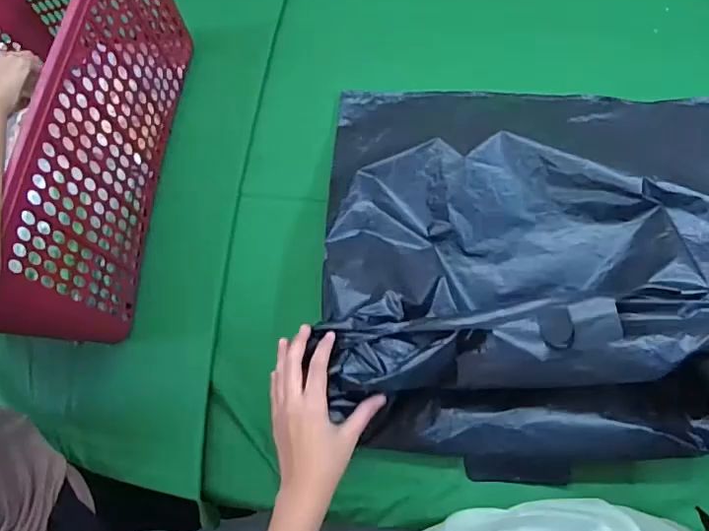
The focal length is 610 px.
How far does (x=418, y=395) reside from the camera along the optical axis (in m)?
0.601

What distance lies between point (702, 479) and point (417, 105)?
54.2 cm

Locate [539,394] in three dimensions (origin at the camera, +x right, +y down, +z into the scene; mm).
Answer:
(171, 128, 557)

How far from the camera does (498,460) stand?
58.7 centimetres

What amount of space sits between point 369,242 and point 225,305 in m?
0.202

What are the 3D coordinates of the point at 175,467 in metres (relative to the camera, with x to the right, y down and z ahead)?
(-0.217, 0.236, 0.661)

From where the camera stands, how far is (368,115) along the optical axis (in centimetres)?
73.3

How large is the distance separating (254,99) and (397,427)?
0.467 m

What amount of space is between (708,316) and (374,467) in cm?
37.0

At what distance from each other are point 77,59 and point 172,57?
0.809 ft

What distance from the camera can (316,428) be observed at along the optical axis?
0.520 metres

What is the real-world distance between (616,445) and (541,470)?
86mm

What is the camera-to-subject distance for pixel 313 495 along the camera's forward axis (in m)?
0.498

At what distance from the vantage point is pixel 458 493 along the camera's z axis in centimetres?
62.3

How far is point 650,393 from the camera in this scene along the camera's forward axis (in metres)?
0.513

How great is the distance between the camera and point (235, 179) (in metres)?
0.768

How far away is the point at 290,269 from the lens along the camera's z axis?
719 mm

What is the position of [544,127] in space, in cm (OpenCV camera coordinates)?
(20.8, -15.1, 62.9)
